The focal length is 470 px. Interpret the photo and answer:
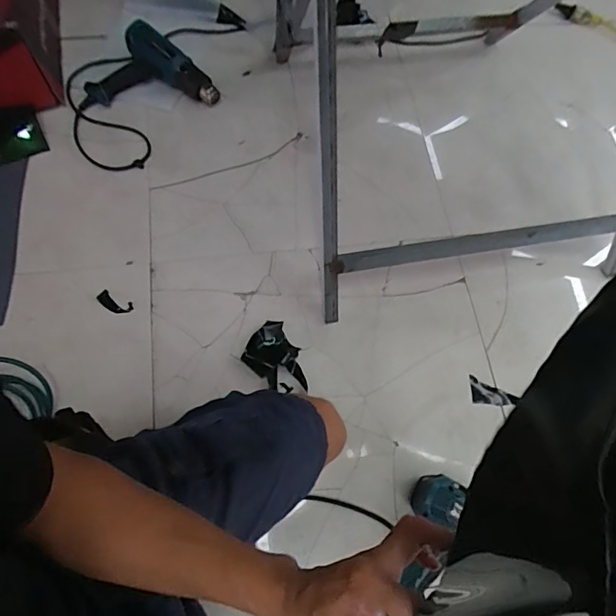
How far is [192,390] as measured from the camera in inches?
31.22

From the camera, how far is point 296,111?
103.5 centimetres

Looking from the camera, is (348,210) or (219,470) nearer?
(219,470)

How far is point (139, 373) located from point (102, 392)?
0.208 ft

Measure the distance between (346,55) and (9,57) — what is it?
678 mm

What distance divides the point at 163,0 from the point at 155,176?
0.39 meters

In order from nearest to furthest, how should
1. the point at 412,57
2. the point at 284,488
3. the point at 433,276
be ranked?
the point at 284,488 < the point at 433,276 < the point at 412,57

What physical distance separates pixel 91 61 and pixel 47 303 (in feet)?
1.79

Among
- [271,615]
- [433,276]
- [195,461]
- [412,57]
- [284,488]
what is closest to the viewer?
[271,615]

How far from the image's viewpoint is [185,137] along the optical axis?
0.94 meters

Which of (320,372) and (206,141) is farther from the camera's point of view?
(206,141)

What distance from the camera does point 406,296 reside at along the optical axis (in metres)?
0.90

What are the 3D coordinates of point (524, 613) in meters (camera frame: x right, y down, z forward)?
(0.118, 0.167, 0.255)

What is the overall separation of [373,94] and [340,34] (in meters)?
0.15

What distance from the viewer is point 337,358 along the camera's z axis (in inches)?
32.82

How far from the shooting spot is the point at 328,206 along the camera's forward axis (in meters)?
0.72

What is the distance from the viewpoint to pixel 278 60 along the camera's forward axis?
1.05 m

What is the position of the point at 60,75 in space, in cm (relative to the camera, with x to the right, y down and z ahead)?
(-49.1, -46.1, 92.6)

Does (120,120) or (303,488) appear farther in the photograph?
(120,120)

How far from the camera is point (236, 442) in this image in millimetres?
543

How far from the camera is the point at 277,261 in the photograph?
89.5 cm

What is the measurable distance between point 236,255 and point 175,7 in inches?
22.22

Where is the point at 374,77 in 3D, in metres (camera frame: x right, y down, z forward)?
(0.154, -0.533, 1.081)
